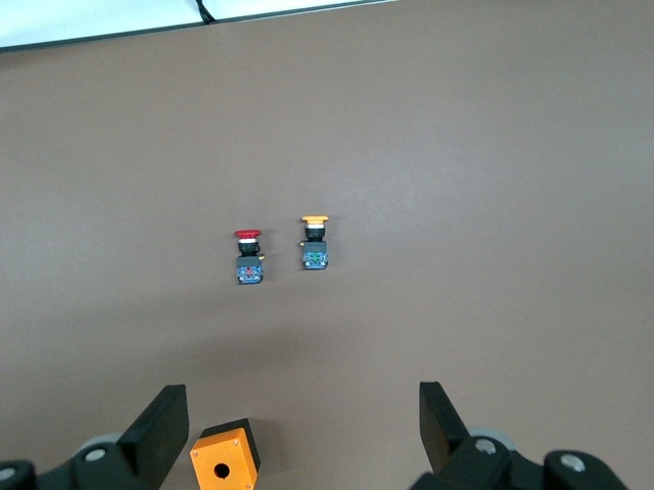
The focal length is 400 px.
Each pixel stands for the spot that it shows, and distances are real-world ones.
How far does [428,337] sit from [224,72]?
1.647 ft

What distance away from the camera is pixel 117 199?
592 mm

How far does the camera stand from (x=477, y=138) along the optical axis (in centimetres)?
59.0

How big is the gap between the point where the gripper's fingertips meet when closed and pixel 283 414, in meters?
0.49

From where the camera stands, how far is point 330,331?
600 millimetres

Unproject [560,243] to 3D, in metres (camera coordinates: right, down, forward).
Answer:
(0.350, -0.005, 0.595)

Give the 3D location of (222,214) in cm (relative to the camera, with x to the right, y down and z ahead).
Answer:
(-16.1, -4.8, 59.4)

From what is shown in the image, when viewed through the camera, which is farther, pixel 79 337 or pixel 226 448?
pixel 79 337

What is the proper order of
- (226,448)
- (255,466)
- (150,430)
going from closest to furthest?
1. (150,430)
2. (226,448)
3. (255,466)

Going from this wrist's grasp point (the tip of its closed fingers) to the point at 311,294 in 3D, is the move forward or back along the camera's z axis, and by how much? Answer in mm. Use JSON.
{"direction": "forward", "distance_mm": 434}

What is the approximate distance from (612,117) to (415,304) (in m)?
0.41

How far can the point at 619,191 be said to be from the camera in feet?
1.94

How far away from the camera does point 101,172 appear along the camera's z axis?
590 millimetres

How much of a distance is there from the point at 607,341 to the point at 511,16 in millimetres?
512

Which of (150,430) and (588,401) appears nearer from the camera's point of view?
(150,430)

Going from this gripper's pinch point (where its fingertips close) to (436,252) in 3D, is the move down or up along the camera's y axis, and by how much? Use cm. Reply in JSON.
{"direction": "up", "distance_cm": 5.1}

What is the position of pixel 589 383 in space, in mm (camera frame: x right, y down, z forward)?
(400, 211, 602)

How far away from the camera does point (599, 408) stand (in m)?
0.60

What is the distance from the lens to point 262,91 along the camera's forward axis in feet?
1.92

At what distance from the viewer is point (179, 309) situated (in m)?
0.60

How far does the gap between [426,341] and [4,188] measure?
2.227 feet

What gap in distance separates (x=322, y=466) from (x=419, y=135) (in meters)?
0.53

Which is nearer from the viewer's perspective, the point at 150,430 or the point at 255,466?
the point at 150,430

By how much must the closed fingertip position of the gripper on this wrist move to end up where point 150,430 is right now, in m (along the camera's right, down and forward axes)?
(-0.043, -0.004, -0.045)

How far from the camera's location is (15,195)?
59.1 centimetres

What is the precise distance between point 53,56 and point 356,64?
1.480 feet

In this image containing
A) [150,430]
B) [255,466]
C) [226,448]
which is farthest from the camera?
[255,466]
